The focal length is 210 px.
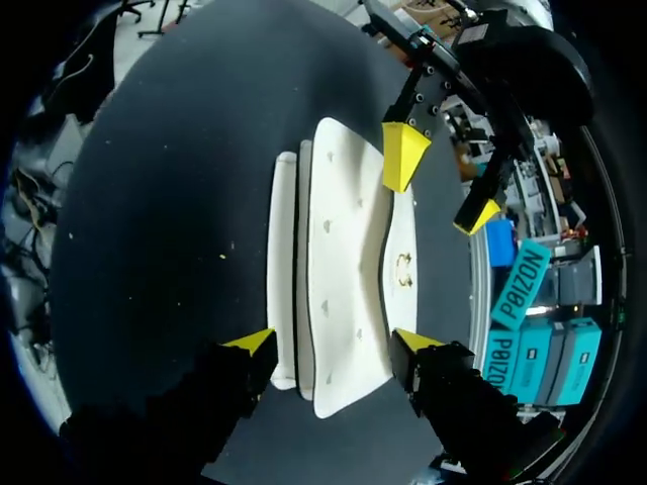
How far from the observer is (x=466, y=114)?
7.701 feet

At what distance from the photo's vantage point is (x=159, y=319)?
0.098m

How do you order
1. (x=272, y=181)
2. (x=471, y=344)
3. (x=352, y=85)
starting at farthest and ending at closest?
1. (x=471, y=344)
2. (x=352, y=85)
3. (x=272, y=181)

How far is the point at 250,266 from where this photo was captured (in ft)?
0.477

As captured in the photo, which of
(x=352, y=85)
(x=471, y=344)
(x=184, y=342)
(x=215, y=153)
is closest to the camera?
(x=184, y=342)

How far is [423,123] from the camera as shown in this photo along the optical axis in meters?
0.097

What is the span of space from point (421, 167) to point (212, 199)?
1.120ft

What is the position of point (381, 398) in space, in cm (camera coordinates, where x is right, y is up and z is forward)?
(5.8, -18.5, 21.8)

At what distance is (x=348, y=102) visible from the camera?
23.9cm

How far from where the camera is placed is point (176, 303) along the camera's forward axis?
0.353 feet

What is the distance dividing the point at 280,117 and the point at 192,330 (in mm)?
195

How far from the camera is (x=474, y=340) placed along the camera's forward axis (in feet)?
2.317

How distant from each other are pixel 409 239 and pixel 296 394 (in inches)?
6.66

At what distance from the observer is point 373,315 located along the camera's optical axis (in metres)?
0.142

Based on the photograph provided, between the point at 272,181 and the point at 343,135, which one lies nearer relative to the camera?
the point at 343,135

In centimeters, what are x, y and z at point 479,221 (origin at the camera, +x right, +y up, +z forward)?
(11.8, 2.4, 14.5)

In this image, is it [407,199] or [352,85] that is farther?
[352,85]

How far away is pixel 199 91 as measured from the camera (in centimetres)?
11.9

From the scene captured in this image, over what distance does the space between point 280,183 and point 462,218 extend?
155 mm

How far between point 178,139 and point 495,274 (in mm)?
1033

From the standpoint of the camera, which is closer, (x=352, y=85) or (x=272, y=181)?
(x=272, y=181)

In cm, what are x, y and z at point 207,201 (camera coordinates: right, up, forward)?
(-8.9, 3.5, 12.8)

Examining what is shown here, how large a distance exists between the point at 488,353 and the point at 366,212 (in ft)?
3.089
